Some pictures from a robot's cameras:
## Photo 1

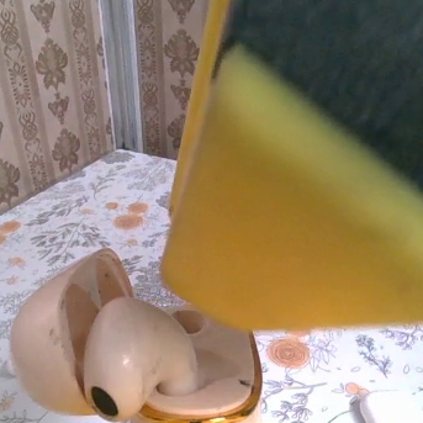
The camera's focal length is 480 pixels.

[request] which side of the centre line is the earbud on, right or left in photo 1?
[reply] left
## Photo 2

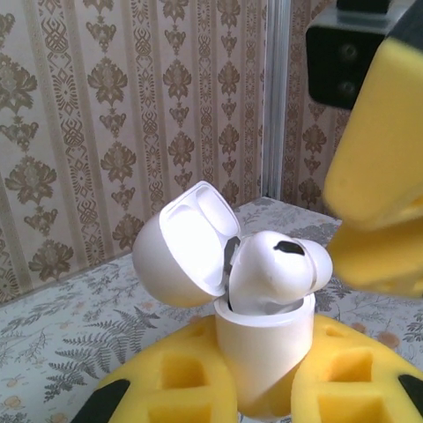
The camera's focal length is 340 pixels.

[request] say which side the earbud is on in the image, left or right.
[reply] right
